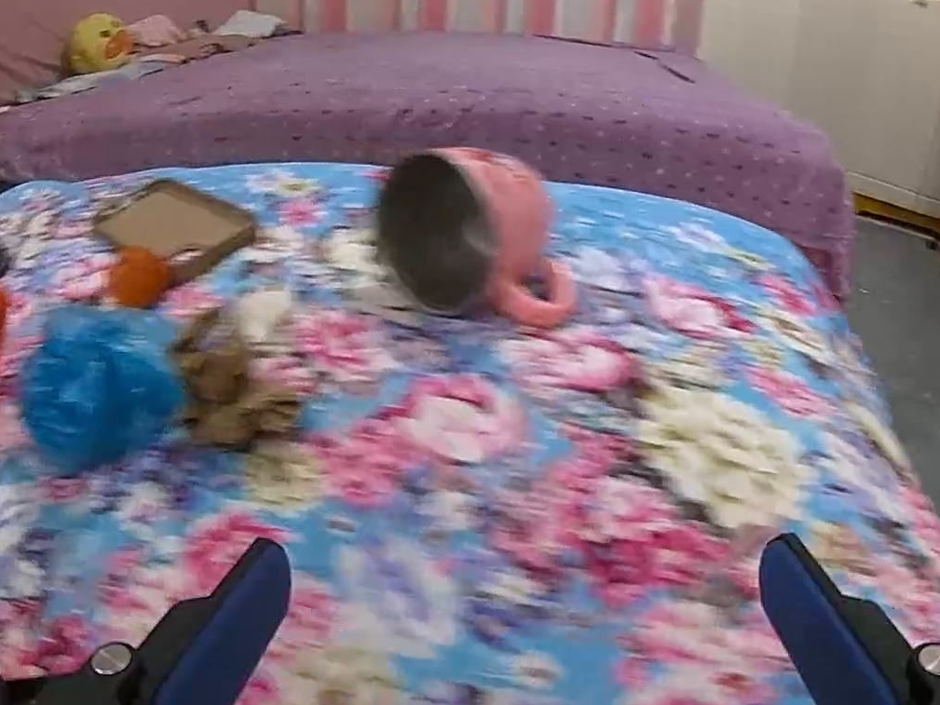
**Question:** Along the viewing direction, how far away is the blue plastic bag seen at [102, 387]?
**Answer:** 5.9 inches

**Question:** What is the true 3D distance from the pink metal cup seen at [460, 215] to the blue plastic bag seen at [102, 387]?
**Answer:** 7.0 inches

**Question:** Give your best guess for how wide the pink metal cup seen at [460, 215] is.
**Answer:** 3.4 inches

